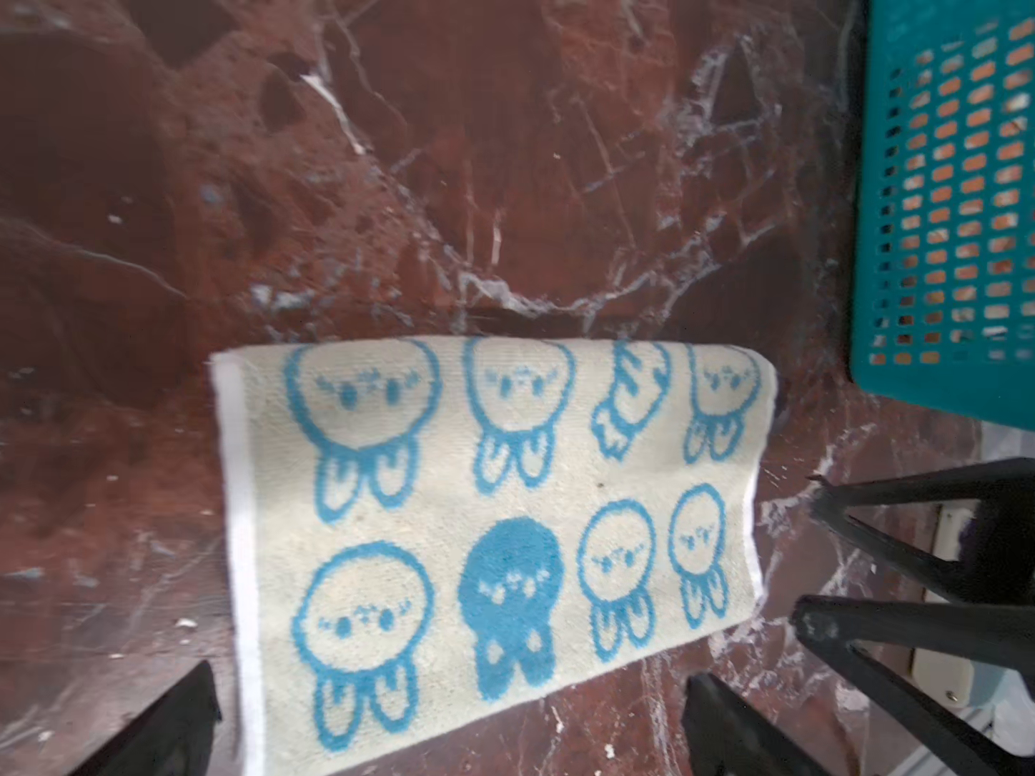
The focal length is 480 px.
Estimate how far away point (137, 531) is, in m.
0.15
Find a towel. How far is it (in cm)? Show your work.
Position in the image: (489, 519)
Edges: (491, 338), (518, 703)
Span in the image = √((518 - 491)² + (703 - 338)²) = 366 px
True span ≈ 13.8 cm
Depth = focal length × true span / span in the image = 480 × 13.8 / 366 = 18.1 cm
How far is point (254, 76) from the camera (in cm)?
15.1
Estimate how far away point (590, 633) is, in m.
0.21
